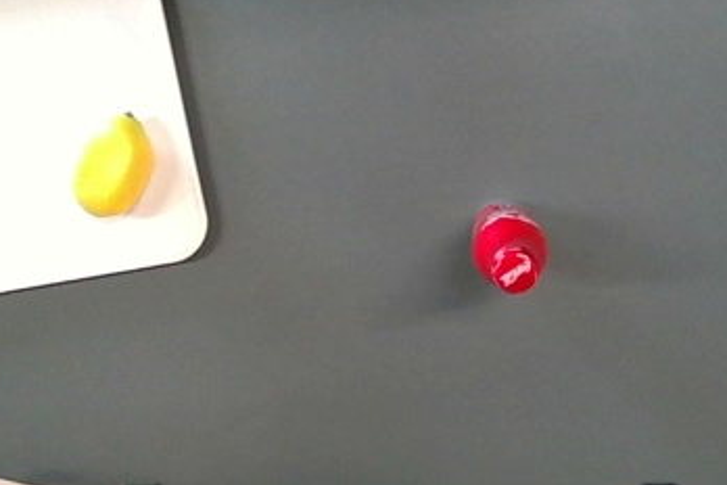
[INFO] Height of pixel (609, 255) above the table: 0.0 cm.
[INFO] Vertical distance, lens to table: 67.1 cm.
